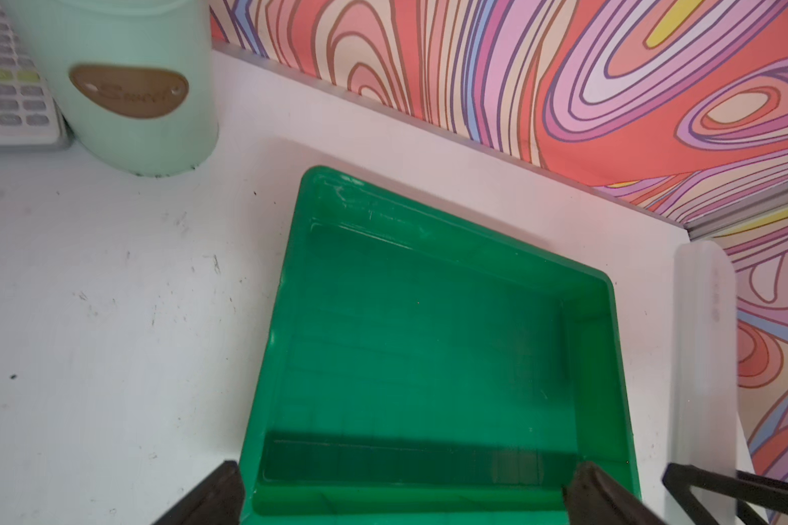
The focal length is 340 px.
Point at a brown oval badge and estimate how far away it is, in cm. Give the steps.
Pixel: (145, 93)
Edge pixels: (127, 116), (130, 66)
Apparent size = √((130 − 127)² + (116 − 66)²) = 50 px
Real size ≈ 3.2 cm
Distance from the camera = focal length × real size / apparent size = 340 × 3.2 / 50 = 21.8 cm
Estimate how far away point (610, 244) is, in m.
0.542
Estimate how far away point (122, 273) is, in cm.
25.2
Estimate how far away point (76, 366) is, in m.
0.227
